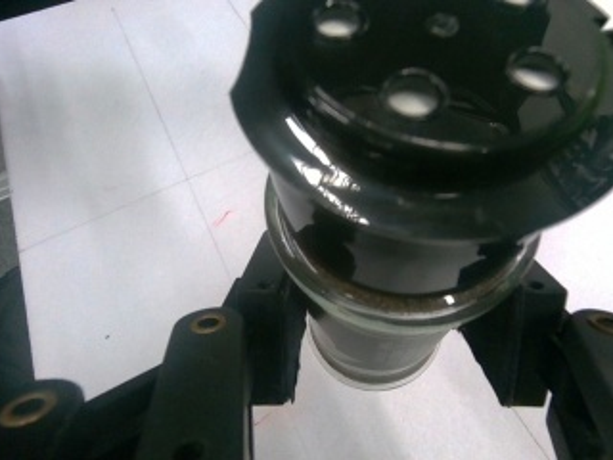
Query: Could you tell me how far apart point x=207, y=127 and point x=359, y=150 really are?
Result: 10.7 in
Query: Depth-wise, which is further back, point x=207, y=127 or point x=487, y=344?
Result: point x=207, y=127
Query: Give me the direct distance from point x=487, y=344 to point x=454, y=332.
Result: 5.1 in
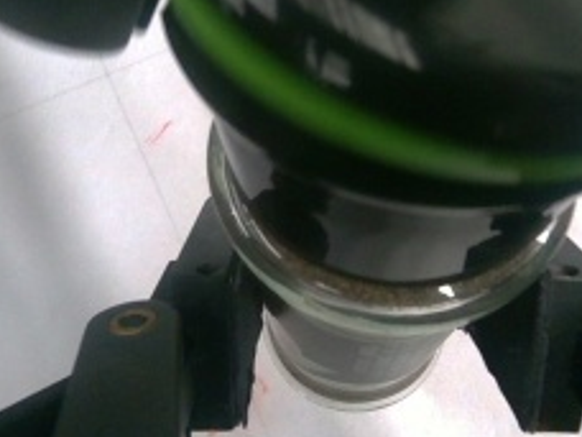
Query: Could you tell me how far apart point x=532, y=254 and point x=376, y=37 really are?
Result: 1.7 in
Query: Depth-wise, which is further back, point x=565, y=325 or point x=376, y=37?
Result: point x=565, y=325
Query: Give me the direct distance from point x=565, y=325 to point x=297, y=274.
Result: 1.5 in
